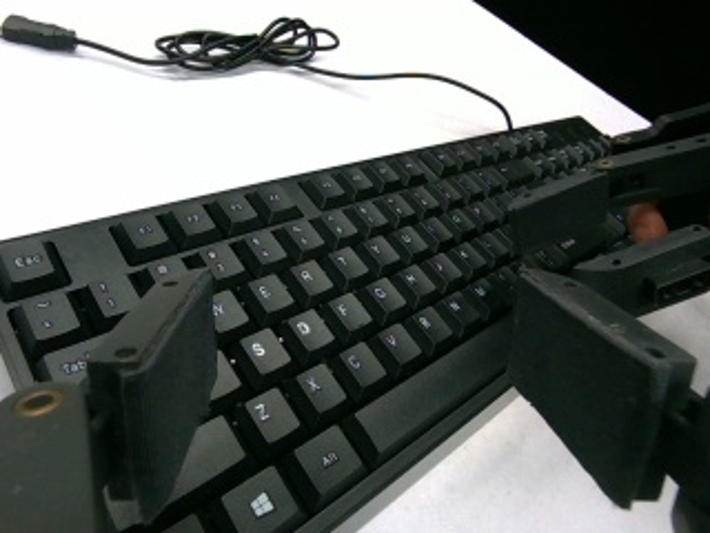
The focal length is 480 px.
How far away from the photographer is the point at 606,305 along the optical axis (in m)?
0.084

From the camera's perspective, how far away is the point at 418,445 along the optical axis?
0.529ft

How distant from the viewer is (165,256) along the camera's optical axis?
169 mm

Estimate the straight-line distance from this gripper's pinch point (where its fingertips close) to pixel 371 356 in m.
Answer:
0.062

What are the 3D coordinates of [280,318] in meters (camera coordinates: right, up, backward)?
(-0.027, -0.019, -0.170)

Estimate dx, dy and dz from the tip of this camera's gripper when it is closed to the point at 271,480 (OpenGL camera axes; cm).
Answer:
(-2.5, -5.2, -1.8)

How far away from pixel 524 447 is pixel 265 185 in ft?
0.498

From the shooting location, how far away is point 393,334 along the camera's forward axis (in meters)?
0.181

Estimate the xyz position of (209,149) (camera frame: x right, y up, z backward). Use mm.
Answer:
(-76, 60, -246)

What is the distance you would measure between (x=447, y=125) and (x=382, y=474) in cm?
27.2

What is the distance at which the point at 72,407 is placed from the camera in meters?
0.063

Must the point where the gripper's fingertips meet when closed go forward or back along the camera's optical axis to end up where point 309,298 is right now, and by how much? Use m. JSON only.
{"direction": "forward", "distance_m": 0.063}

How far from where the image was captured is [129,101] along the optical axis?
0.248 metres

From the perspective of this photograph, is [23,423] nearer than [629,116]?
Yes

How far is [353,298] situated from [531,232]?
0.080 metres

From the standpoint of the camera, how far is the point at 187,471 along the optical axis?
0.125 metres

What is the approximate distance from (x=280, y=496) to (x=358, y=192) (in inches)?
5.50

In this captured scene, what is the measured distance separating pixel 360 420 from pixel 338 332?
0.034 meters

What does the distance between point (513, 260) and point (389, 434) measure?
0.125 meters

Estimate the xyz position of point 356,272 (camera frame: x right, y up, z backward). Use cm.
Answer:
(0.0, -0.2, -19.3)

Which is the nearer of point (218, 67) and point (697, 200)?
point (697, 200)

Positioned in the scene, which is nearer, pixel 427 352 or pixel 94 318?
pixel 94 318

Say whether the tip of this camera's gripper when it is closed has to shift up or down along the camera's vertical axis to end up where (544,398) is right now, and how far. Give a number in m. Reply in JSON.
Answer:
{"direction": "down", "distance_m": 0.017}

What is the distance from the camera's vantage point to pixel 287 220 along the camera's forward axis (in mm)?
203

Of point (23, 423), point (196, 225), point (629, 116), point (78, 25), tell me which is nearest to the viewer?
point (23, 423)

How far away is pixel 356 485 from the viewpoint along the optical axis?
0.145 m

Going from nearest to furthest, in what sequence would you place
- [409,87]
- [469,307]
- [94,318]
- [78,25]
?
[94,318]
[469,307]
[78,25]
[409,87]
